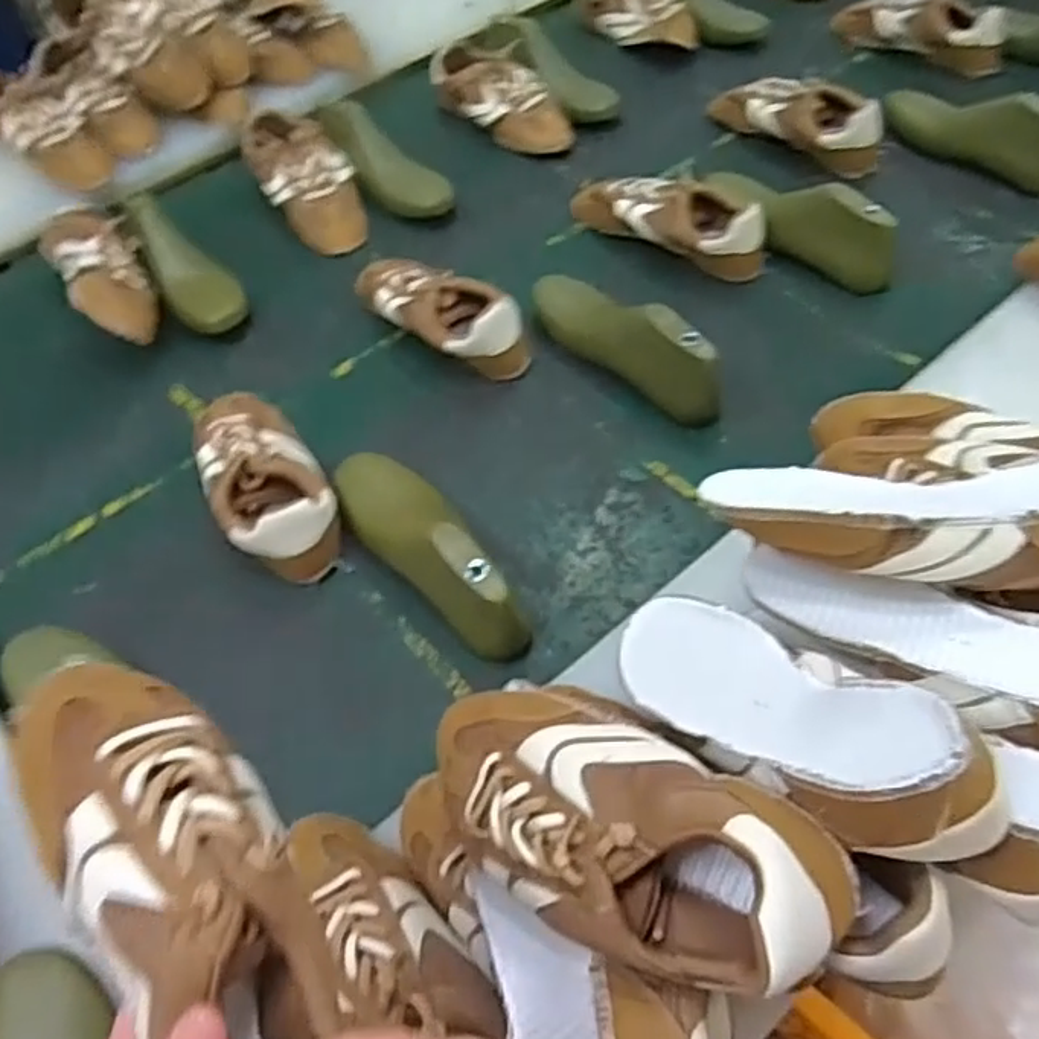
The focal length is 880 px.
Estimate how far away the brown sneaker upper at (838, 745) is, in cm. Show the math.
Opposite edges: (617, 658), (1009, 819)
Physical span ≈ 22.0 cm
Apparent span = √((1009 - 617)² + (819 - 658)²) = 424 px
Depth = focal length × physical span / apparent span = 880 × 22.0 / 424 = 45.7 cm
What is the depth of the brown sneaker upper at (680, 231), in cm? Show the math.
Opposite edges: (576, 191), (765, 261)
Physical span ≈ 22.1 cm
Apparent span = √((765 - 576)² + (261 - 191)²) = 202 px
Depth = focal length × physical span / apparent span = 880 × 22.1 / 202 = 96.3 cm
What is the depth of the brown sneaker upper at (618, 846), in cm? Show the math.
Opposite edges: (436, 732), (835, 946)
Physical span ≈ 22.0 cm
Apparent span = √((835 - 436)² + (946 - 732)²) = 453 px
Depth = focal length × physical span / apparent span = 880 × 22.0 / 453 = 42.7 cm
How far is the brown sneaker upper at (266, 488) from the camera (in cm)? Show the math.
Opposite edges: (216, 398), (314, 583)
Physical span ≈ 18.5 cm
Apparent span = √((314 - 216)² + (583 - 398)²) = 209 px
Depth = focal length × physical span / apparent span = 880 × 18.5 / 209 = 77.9 cm
